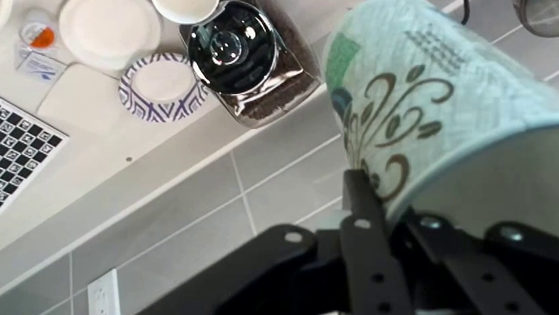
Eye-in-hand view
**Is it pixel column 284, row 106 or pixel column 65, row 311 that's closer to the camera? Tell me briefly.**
Pretty sure it's pixel column 284, row 106.

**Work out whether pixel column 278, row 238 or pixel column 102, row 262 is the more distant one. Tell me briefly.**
Pixel column 102, row 262 is farther.

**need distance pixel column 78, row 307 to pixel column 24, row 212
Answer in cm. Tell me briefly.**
~25.7 cm

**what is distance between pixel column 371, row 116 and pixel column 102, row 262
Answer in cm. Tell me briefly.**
Around 89.9 cm, point to point.

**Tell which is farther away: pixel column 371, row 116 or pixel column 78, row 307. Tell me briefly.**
Pixel column 78, row 307 is the more distant one.

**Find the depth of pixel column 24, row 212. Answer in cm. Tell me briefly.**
It's 103.8 cm away.

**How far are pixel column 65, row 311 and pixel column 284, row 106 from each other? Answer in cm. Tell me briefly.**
My estimate is 57.2 cm.

